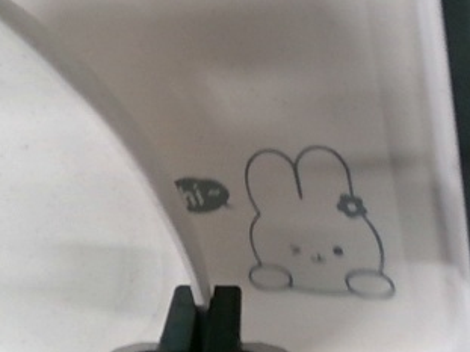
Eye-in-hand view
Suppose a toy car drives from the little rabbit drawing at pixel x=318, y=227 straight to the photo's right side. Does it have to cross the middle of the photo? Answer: no
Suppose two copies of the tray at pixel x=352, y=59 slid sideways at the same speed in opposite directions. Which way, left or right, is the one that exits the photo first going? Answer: right
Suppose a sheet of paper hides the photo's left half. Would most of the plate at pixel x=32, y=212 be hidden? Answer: yes
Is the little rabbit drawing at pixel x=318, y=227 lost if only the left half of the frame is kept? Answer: yes
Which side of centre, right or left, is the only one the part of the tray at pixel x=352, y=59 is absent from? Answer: left
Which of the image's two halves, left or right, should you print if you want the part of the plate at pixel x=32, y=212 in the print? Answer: left
